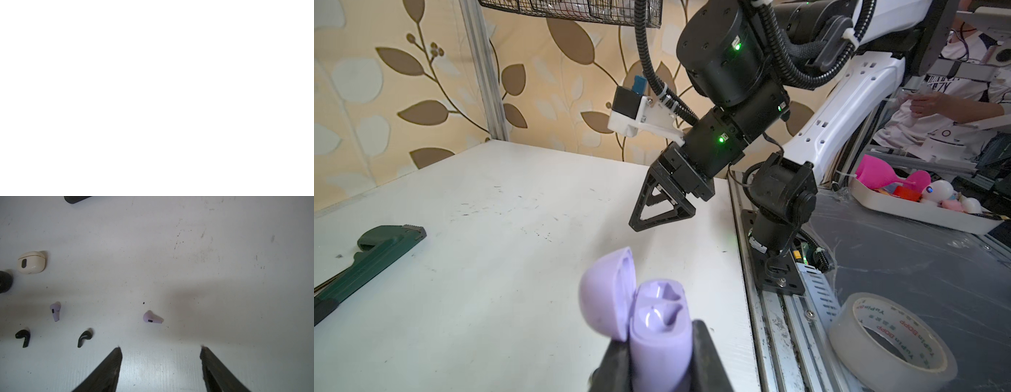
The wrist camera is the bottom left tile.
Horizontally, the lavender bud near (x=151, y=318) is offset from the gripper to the left.
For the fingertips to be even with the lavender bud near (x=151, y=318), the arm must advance 9.1 cm.
